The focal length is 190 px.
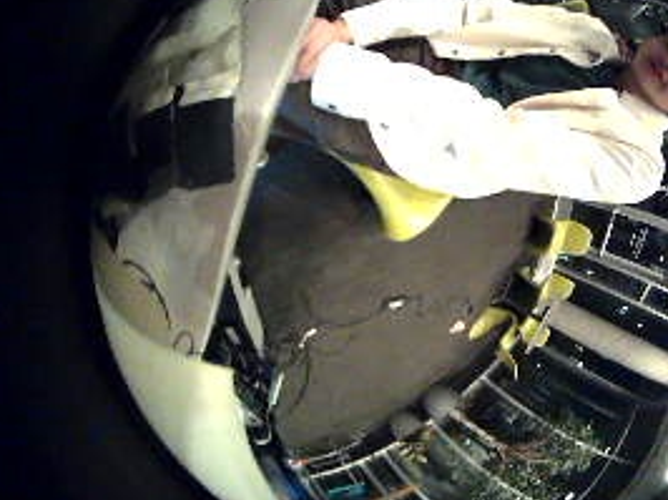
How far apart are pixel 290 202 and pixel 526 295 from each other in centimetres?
307.0

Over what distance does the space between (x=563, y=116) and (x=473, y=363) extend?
356.6 centimetres

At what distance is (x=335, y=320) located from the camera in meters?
1.23

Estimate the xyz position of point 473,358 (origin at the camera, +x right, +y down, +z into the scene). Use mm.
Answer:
(1931, 1821, 2192)

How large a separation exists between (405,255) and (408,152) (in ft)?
3.10

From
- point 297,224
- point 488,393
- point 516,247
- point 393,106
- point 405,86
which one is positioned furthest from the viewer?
point 488,393

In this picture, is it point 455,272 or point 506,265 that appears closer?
point 455,272

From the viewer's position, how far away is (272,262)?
39.75 inches

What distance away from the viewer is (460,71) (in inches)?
8.87

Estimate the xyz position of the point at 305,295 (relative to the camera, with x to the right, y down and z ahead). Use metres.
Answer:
(-0.169, 0.247, 1.116)

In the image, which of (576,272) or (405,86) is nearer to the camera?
(405,86)

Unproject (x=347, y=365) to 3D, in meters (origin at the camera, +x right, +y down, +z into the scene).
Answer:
(0.033, 0.899, 1.427)

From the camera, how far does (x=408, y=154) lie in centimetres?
30.4

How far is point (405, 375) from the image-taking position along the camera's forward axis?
5.681 ft

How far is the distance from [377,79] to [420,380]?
2635 mm

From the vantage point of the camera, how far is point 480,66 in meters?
0.20

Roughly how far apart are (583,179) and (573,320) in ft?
11.41

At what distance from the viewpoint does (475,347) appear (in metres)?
2.08

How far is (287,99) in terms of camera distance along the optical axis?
24.9cm

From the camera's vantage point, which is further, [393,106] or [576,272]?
[576,272]

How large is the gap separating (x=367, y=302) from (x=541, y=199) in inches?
98.11

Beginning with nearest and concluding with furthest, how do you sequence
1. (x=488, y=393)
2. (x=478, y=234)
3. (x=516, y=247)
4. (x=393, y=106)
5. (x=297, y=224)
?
(x=393, y=106)
(x=297, y=224)
(x=478, y=234)
(x=516, y=247)
(x=488, y=393)

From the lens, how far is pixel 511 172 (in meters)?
0.16
